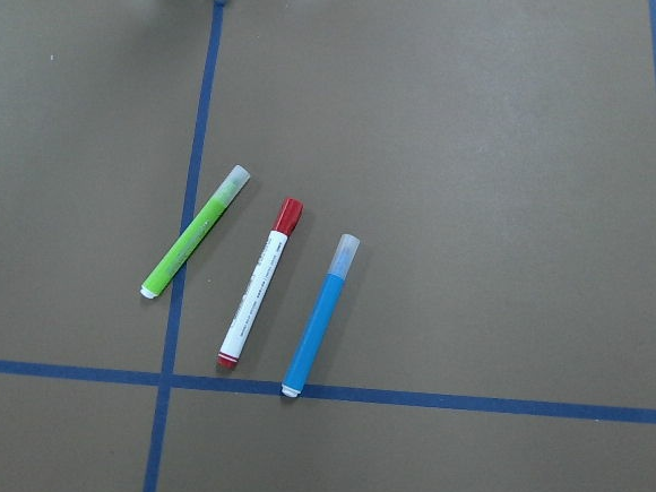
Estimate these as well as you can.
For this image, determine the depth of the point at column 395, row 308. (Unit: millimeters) roughly 413 mm
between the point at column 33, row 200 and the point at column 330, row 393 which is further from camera the point at column 33, row 200
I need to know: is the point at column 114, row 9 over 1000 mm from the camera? nope
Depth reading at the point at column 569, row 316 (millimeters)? roughly 399 mm
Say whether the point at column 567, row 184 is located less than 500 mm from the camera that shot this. yep
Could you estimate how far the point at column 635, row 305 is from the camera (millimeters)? roughly 396 mm
